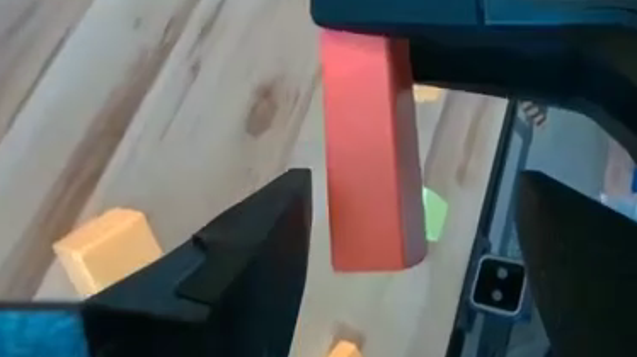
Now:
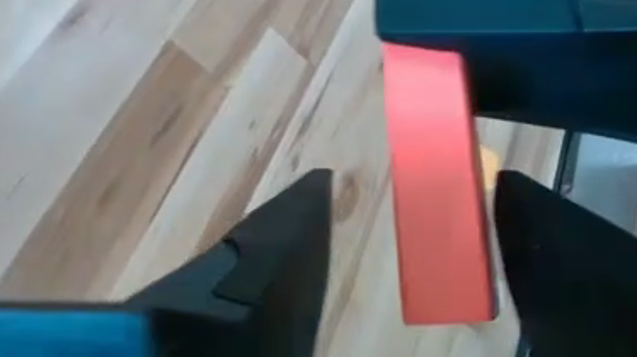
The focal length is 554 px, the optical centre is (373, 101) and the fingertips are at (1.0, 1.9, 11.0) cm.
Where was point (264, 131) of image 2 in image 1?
[155, 31]
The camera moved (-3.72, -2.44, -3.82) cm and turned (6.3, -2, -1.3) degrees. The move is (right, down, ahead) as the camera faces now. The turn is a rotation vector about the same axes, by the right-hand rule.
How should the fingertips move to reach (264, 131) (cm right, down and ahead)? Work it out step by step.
In image 1: (155, 31)
Lens distortion: small
Without the rotation = (155, 31) rotated by (-6.3, 2, 1.3) degrees = (180, 88)
Shift in x = 180 - 264 = -84 px
Pixels from centre = 180 - 373 = -193 px
Depth = (focal length * move right - pixels from centre * move ahead) / shift = (554 * (-3.72) - (-193) * (-3.82)) / (-84) = (-2060.88 - 737.26) / (-84) = -2798.14 / (-84) = 33.3 cm
Right of the camera = (x - centre x) * depth / focal length = (264 - 373) * 33.3 / 554 = -6.6 cm
Down from the camera = (y - centre y) * depth / focal length = (131 - 101) * 33.3 / 554 = 1.8 cm
Offset = (right, down, depth) - fingertips = (-6.6, 1.8, 33.3) - (1.0, 1.9, 11.0) = (-7.6, -0.1, 22.3) cm
Between the fingers? no
